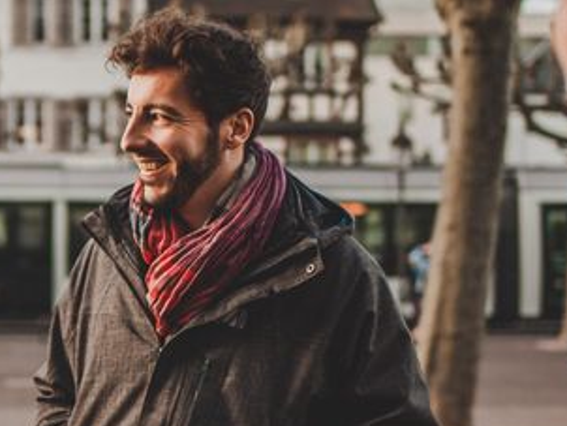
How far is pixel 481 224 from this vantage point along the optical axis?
511 inches

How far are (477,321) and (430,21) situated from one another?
4980 cm

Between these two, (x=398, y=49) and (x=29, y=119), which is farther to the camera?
(x=29, y=119)

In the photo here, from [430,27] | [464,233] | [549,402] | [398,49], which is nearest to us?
[464,233]

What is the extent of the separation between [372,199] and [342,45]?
16308mm

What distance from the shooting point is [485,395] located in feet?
63.1

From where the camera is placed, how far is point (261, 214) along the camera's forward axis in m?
3.15

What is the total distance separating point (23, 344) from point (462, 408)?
16989 mm

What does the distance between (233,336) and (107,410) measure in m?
0.27

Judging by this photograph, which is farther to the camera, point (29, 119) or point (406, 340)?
point (29, 119)

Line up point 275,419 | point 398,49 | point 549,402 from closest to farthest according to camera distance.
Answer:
point 275,419 → point 549,402 → point 398,49

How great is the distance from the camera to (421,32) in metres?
61.9

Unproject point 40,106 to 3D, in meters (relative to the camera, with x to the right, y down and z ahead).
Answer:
(-6.66, -2.94, 44.71)

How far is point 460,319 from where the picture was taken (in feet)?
42.5

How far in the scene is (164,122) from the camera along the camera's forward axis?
3.22 meters

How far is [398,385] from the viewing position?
308 cm

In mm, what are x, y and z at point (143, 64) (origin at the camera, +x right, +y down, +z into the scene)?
(-276, -293, 3234)

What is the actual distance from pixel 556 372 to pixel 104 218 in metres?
20.1

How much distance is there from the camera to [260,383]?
3006 mm

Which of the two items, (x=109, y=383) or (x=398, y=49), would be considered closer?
(x=109, y=383)

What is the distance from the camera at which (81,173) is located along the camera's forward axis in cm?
3300

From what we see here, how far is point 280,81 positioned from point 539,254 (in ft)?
49.4

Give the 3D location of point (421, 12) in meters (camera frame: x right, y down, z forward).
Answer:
(5.24, -7.65, 63.05)
